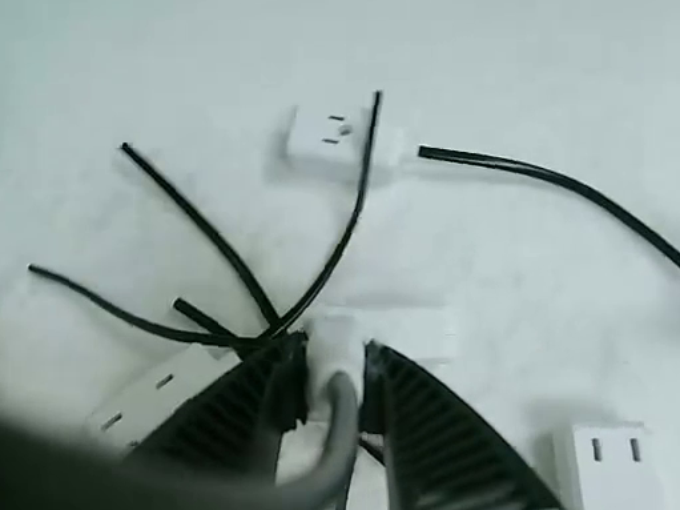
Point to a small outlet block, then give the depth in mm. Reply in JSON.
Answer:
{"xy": [326, 136], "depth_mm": 268}

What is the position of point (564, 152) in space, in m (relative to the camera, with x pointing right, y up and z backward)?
(0.105, 0.048, -0.278)

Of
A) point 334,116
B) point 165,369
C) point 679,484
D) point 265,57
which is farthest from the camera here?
point 265,57

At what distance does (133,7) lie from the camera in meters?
0.350

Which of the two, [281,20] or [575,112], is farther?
[281,20]

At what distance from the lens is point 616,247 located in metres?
0.253

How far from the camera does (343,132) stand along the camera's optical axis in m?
0.268

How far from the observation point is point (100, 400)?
0.238m

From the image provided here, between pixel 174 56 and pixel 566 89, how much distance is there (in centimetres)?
20.3

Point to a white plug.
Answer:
(330, 333)

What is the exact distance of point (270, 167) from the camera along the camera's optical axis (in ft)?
0.943

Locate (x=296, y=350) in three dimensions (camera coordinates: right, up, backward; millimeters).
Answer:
(-9, -21, -129)

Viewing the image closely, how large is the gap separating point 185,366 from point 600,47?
256 mm

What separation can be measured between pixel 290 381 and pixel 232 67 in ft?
0.777

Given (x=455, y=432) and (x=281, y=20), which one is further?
(x=281, y=20)

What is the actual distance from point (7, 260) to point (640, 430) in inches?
10.46

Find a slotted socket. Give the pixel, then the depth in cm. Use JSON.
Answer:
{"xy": [612, 480], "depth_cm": 19.0}

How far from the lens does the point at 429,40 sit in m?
0.320

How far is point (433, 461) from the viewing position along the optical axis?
9.5 centimetres

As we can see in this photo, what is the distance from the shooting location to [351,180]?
27.5cm
